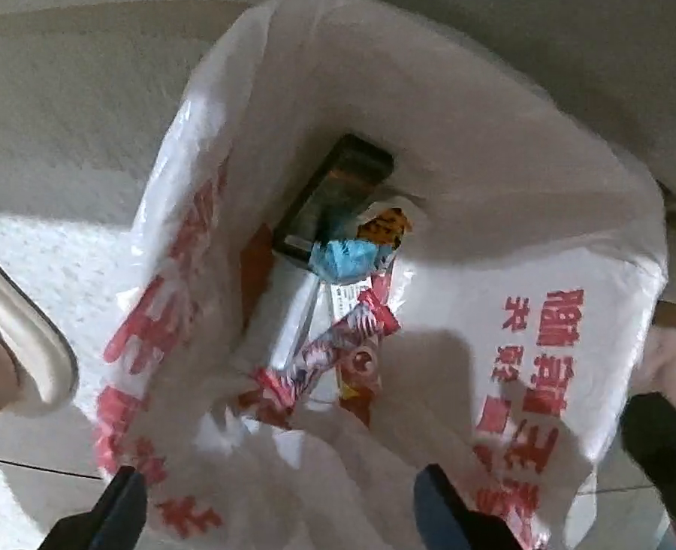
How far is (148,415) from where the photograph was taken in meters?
0.16

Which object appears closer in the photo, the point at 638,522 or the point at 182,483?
the point at 182,483

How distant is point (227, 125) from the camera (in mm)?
149

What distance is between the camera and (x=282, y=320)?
1.103 ft

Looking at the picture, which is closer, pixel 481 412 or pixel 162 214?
pixel 162 214

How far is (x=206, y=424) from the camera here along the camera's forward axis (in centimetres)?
22.0

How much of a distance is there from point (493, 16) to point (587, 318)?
0.542 feet

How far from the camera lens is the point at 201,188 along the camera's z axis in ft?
0.48

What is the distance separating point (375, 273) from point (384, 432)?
0.419 ft

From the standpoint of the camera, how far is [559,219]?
0.24m

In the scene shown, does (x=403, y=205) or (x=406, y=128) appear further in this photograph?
(x=403, y=205)

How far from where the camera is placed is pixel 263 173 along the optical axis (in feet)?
0.81

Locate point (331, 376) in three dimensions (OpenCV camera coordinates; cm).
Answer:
(-0.5, 8.0, 35.9)

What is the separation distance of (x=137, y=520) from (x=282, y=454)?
0.12m

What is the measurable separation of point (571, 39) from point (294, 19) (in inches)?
3.78

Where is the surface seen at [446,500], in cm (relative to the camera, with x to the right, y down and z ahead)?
(2.6, 4.9, 9.3)

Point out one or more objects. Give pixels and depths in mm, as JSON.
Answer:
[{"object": "blue wrapper", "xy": [345, 258], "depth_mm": 330}, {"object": "white plastic trash bag", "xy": [532, 239], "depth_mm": 269}, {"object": "dark packet", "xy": [333, 201], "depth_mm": 310}, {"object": "red striped candy wrapper", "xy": [330, 352], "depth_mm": 360}]

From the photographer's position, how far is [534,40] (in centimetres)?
14.3
